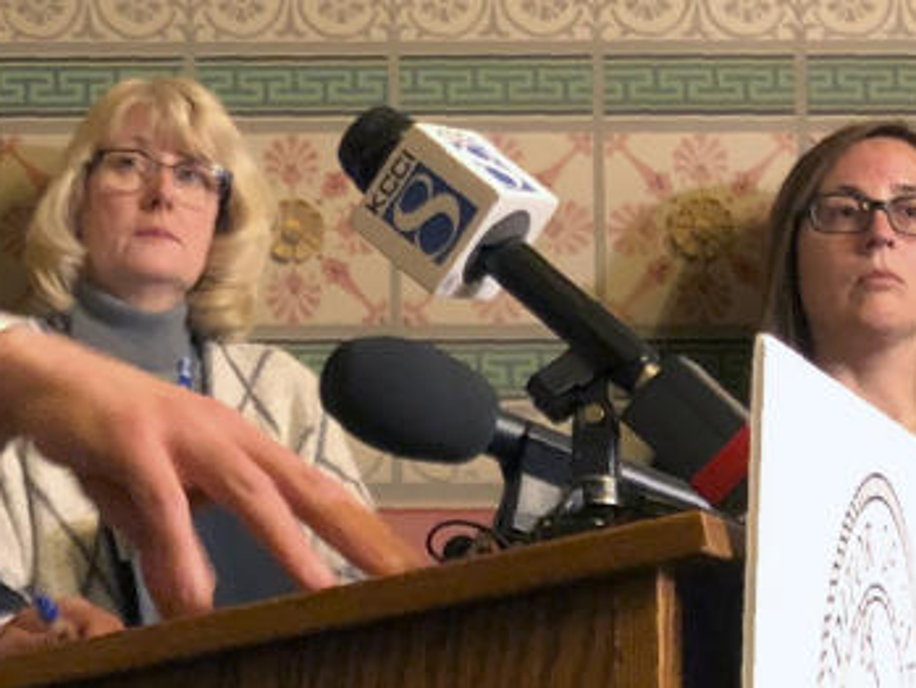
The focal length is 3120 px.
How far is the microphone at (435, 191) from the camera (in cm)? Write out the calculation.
Opposite edges: (367, 111), (531, 243)
Actual size across the view ≈ 11.1 cm
Apparent size = sqrt((531 - 367)^2 + (243 - 111)^2) = 211 px
Depth = focal length * actual size / apparent size = 3120 * 11.1 / 211 = 164.1 cm
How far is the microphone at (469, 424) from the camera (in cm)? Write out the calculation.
Opposite edges: (337, 348), (688, 503)
Actual size across the view ≈ 18.5 cm
Apparent size = sqrt((688 - 337)^2 + (503 - 348)^2) = 384 px
Depth = focal length * actual size / apparent size = 3120 * 18.5 / 384 = 150.3 cm
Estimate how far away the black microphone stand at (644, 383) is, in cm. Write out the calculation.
Opposite edges: (472, 269), (746, 476)
Actual size across the view ≈ 17.1 cm
Apparent size = sqrt((746 - 472)^2 + (476 - 269)^2) = 343 px
Depth = focal length * actual size / apparent size = 3120 * 17.1 / 343 = 155.5 cm
